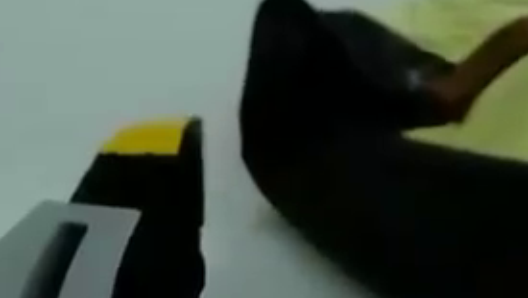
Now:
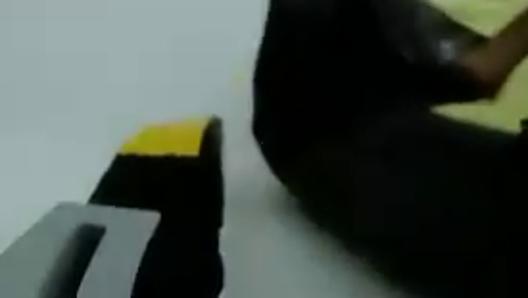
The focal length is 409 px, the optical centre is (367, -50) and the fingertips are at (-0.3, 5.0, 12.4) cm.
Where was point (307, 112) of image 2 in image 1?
[285, 142]
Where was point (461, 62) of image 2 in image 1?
[429, 88]
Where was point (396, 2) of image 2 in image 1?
[364, 36]
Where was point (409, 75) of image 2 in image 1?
[379, 104]
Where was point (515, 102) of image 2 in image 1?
[482, 124]
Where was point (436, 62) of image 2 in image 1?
[405, 90]
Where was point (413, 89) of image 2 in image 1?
[383, 117]
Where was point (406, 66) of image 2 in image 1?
[376, 94]
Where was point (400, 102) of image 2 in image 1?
[371, 130]
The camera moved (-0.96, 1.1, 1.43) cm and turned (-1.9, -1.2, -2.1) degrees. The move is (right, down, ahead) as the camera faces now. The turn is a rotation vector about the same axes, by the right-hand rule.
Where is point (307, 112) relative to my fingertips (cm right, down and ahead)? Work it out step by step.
Match in image 1: (285, 142)
Lens distortion: too large to triangulate
Estimated depth ≈ 11.7 cm
Right of the camera ≈ -1.8 cm
Down from the camera ≈ 5.0 cm
Offset = (right, down, depth) − fingertips = (-1.8, 5.0, 11.7) − (-0.3, 5.0, 12.4) = (-1.5, 0.0, -0.7) cm
Would the fingertips close on that exact spot? yes
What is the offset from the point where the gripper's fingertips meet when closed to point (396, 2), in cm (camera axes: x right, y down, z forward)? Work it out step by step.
Match in image 1: (364, 36)
Lens distortion: small
Without the rotation = (364, 36) rotated by (1.9, 1.2, 2.1) degrees = (370, 22)
Disparity in x = 370 − 396 = -26 px
Pixels from centre = 370 − 367 = 3 px
Depth = (focal length × move right − pixels from centre × move ahead) ÷ disparity = (409 × (-0.96) − 3 × 1.43) ÷ (-26) = (-392.64 − 4.29) ÷ (-26) = -396.93 ÷ (-26) = 15.3 cm
Right of the camera = (x − centre x) × depth ÷ focal length = (396 − 367) × 15.3 ÷ 409 = 1.1 cm
Down from the camera = (y − centre y) × depth ÷ focal length = (2 − (-50)) × 15.3 ÷ 409 = 1.9 cm
Offset = (right, down, depth) − fingertips = (1.1, 1.9, 15.3) − (-0.3, 5.0, 12.4) = (1.4, -3.1, 2.9) cm
Would the fingertips close on that exact spot? no
